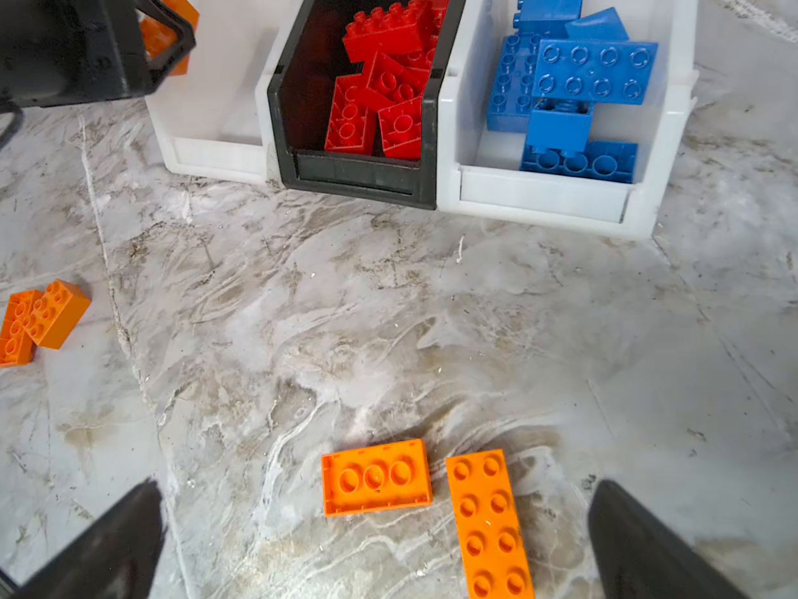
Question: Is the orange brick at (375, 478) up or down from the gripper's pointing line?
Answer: down

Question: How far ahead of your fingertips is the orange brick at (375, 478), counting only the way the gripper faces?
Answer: 11.3 cm

